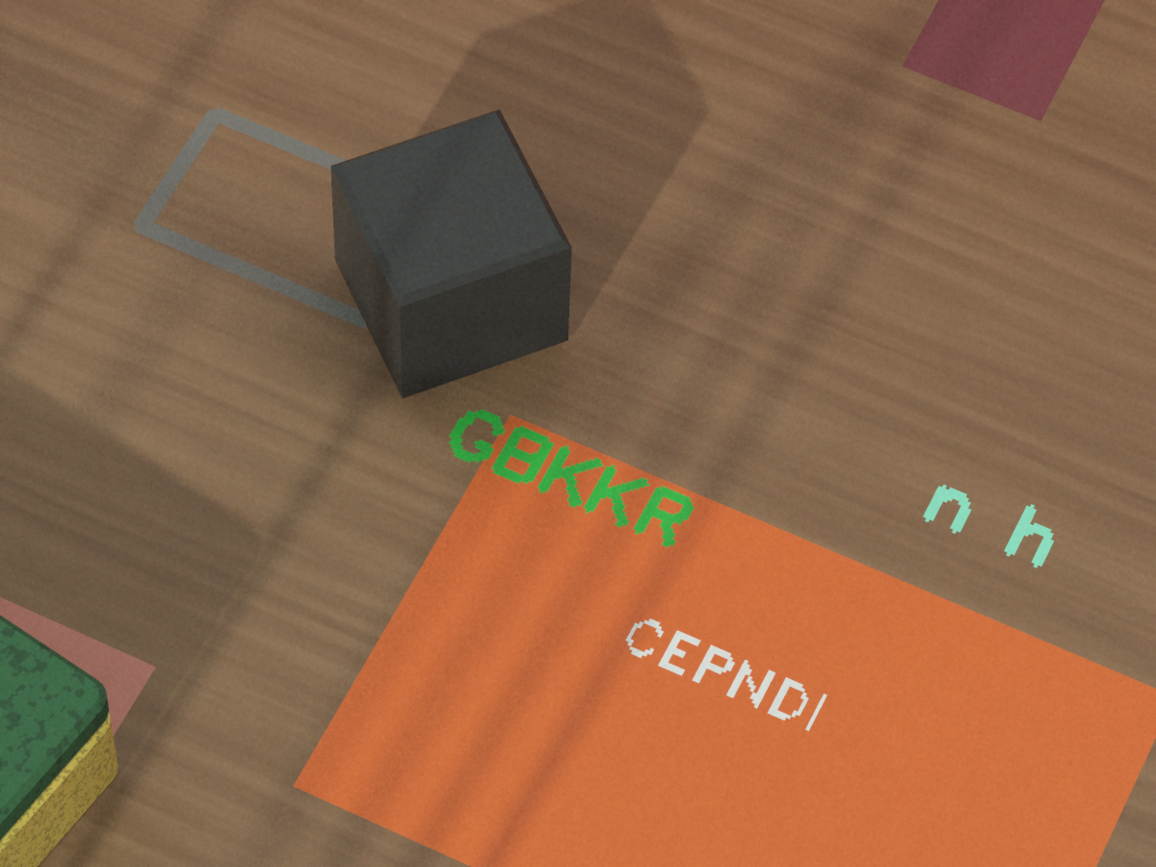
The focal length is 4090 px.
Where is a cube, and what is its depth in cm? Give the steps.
Position in the image: (451, 252)
Endpoints: (412, 138), (492, 366)
Span in pixels = √((492 - 412)² + (366 - 138)²) = 242 px
Actual span ≈ 3.8 cm
Depth = focal length · actual span / span in pixels = 4090 · 3.8 / 242 = 64.2 cm
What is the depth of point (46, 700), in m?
0.57
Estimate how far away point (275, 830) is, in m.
0.59
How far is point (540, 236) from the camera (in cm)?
61.2
